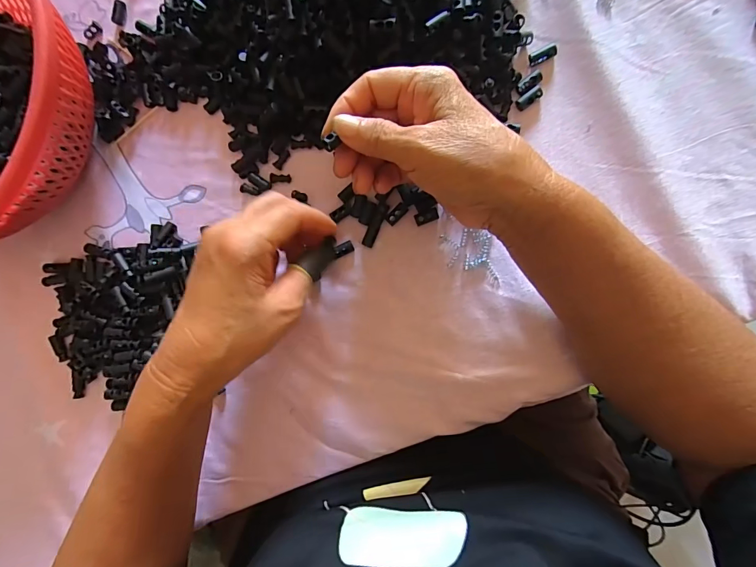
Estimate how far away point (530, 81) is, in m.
0.284
